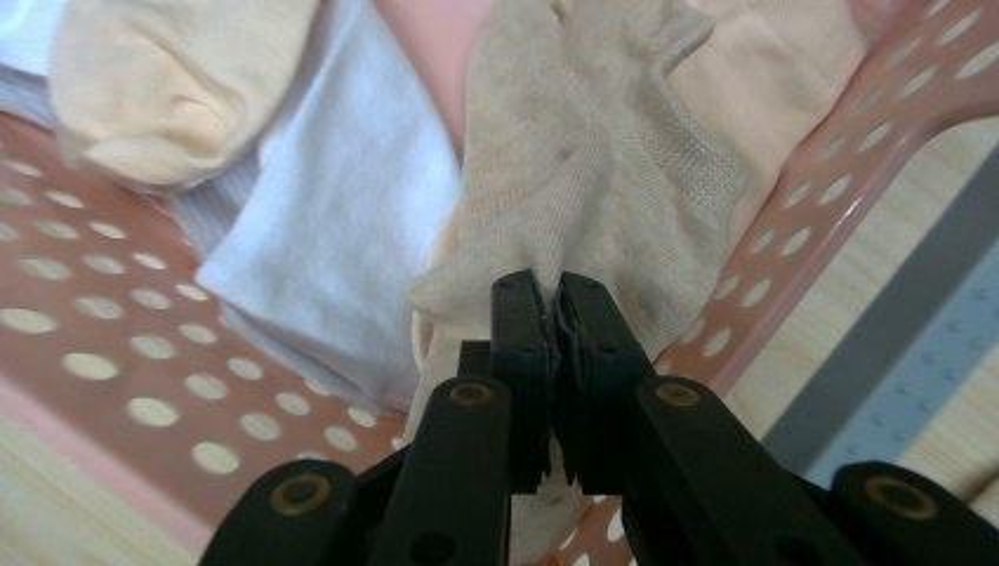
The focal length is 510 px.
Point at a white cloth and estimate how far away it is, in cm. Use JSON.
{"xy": [321, 255], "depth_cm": 13.4}
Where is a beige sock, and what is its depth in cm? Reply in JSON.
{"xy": [170, 74], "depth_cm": 13.9}
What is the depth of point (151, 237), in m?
0.16
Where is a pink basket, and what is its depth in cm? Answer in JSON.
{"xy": [133, 380], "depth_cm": 10.2}
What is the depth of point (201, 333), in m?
0.13
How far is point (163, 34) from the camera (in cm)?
13.5
